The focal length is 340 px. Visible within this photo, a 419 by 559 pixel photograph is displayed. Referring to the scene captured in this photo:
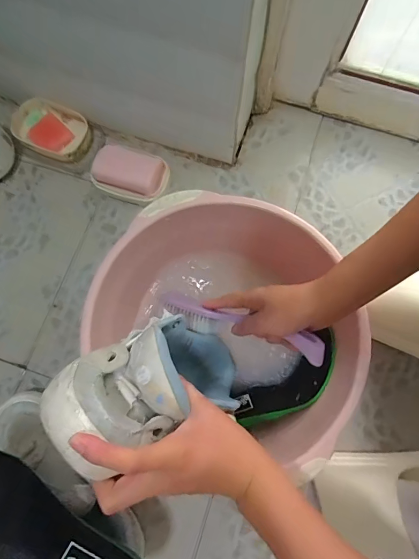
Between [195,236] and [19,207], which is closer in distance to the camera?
[195,236]

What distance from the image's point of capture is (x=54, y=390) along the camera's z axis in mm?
252

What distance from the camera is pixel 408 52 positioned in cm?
46.7

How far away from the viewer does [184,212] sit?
413 millimetres

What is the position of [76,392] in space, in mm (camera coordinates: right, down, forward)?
(-97, 82, 250)

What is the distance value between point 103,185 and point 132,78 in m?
0.160

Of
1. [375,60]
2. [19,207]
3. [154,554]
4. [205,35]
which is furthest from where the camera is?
[19,207]

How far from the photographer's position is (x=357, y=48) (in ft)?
1.575

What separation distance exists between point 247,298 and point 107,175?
0.309 metres

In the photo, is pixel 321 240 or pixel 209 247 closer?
pixel 321 240

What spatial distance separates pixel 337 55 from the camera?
0.497 metres

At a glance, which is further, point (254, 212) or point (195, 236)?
point (195, 236)

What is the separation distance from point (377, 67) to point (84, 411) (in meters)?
0.581

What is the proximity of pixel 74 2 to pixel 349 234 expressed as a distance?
0.466m

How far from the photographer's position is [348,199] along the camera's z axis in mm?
558

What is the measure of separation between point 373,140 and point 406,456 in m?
0.495

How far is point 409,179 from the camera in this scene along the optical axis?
57.2 centimetres

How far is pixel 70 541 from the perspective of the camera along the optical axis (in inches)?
13.22

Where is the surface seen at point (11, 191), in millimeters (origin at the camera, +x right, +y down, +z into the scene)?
(-325, -145, 564)

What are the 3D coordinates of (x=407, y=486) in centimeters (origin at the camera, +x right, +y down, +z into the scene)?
(21.7, 22.6, 37.7)

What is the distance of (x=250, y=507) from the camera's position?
277 mm

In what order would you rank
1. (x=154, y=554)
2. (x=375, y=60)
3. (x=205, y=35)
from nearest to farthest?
(x=205, y=35), (x=154, y=554), (x=375, y=60)

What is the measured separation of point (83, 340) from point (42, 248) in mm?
236
